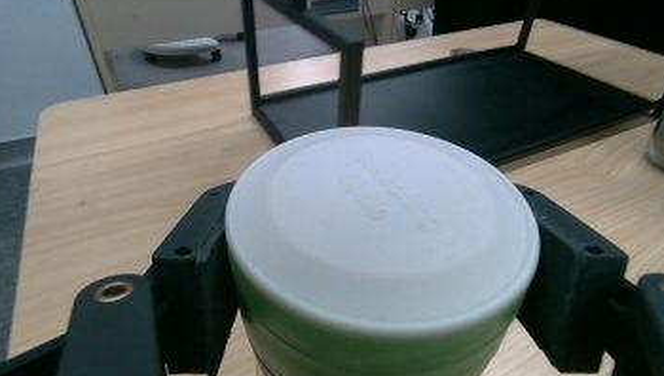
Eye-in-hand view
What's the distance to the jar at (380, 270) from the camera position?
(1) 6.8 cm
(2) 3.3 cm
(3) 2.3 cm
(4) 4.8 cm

(1)

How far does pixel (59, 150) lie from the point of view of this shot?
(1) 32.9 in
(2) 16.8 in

(2)

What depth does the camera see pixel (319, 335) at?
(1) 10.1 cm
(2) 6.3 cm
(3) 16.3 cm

(2)

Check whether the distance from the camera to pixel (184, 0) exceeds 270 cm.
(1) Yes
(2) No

(2)

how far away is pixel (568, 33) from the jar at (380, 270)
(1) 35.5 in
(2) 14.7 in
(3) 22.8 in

(1)

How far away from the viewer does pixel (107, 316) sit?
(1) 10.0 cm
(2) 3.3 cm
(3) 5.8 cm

(3)

